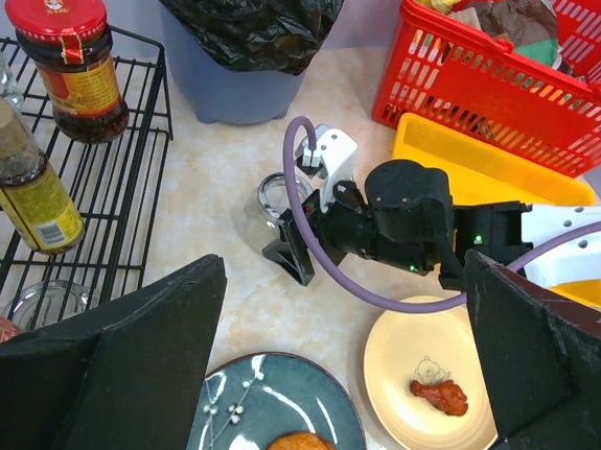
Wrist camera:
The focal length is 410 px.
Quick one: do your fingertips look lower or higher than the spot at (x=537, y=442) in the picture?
Higher.
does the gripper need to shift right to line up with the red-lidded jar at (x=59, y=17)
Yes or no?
No.
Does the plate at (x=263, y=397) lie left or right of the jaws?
left
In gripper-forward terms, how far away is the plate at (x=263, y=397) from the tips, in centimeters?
5.1
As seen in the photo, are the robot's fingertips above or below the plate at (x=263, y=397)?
Above.
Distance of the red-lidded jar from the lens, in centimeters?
30.5
